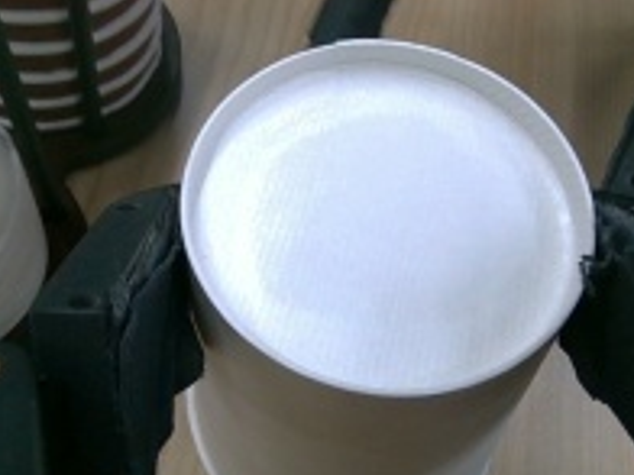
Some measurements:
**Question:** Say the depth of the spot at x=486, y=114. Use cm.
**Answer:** About 10.5 centimetres from the camera.

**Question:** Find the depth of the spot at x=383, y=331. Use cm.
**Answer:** Looks like 8.6 centimetres.

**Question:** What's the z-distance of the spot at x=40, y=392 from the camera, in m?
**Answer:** 0.071 metres from the camera.

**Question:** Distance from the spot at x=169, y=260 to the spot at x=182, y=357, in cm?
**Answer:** Roughly 1.6 centimetres in a straight line.

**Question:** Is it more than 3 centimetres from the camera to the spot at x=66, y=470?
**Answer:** Yes

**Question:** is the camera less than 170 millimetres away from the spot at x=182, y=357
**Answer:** Yes

